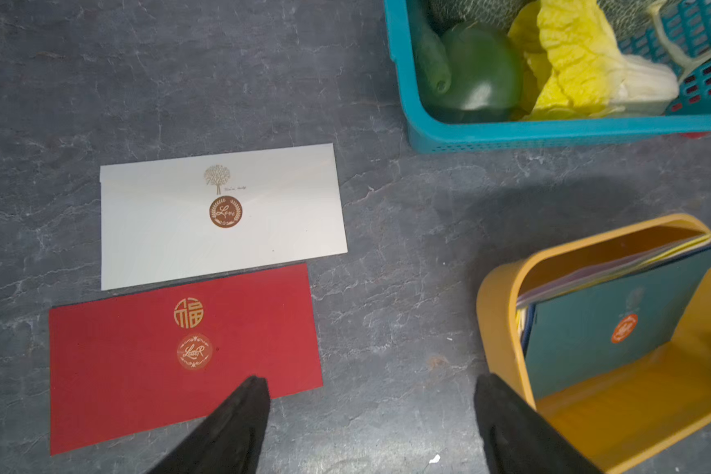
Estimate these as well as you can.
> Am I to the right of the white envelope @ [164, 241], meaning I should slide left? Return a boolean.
true
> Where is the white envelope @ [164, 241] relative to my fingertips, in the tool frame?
left 19.2 cm, down 3.7 cm and forward 16.4 cm
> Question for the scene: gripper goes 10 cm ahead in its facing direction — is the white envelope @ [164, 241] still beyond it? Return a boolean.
true
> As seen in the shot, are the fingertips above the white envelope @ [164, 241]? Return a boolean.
false
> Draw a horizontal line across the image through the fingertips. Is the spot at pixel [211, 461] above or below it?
below
